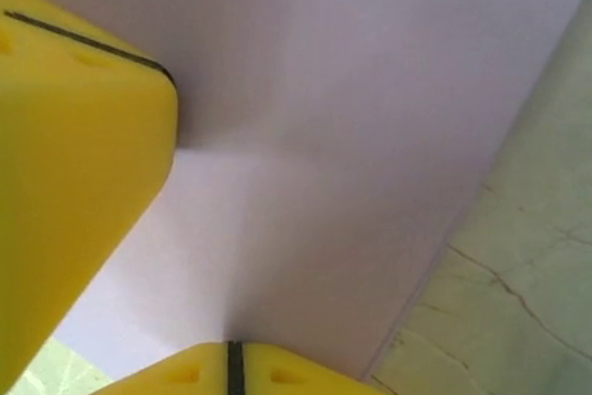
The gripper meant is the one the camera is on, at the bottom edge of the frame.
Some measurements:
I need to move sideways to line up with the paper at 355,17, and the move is 0.012 metres right.
